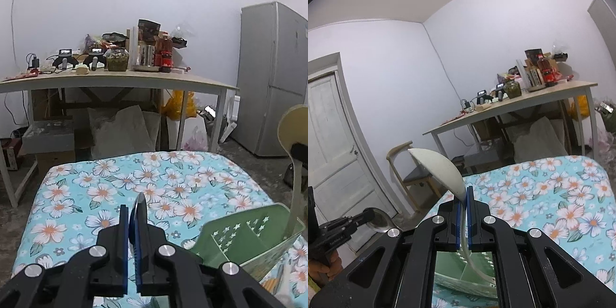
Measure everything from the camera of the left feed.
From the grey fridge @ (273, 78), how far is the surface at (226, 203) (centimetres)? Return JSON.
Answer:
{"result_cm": 174.3}
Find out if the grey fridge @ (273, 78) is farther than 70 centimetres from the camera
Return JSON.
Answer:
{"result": true}
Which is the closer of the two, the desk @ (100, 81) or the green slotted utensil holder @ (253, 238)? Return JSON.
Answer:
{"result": "green slotted utensil holder"}
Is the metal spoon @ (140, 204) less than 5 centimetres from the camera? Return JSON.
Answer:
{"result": false}
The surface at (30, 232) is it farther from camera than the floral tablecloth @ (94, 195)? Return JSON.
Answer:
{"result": false}
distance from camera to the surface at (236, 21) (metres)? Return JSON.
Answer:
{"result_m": 1.889}
